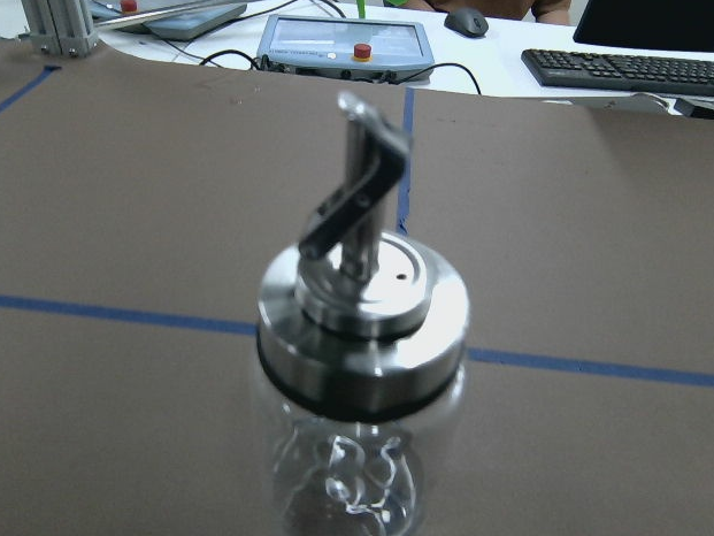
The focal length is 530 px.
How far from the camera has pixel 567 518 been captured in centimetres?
25.8

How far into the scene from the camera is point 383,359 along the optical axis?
0.126m

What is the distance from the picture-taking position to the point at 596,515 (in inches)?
10.26

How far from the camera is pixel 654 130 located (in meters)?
0.593

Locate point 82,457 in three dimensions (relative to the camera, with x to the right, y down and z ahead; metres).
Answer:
(-0.136, 0.094, 0.262)

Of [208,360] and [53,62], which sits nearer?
[208,360]

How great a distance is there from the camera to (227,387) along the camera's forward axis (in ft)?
0.981

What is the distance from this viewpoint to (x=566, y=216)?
1.487 feet

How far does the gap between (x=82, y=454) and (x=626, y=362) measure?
1.037ft

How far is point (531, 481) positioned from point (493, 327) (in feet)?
0.345

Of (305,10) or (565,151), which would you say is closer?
(565,151)

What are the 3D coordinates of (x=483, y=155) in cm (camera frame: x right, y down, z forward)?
(12.4, -11.0, 52.2)

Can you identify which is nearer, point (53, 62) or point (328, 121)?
point (328, 121)

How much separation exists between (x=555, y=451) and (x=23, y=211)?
0.404 m

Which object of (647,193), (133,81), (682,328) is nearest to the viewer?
(682,328)

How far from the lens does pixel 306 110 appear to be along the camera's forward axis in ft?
1.855

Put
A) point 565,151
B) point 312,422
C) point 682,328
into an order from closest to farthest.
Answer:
point 312,422
point 682,328
point 565,151

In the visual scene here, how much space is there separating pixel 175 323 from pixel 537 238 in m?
0.281

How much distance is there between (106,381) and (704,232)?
1.545 feet

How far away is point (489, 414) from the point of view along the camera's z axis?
29.9cm

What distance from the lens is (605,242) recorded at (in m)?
0.431

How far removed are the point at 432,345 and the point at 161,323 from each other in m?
0.245

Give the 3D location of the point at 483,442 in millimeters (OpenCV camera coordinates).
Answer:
(68, 94, 286)
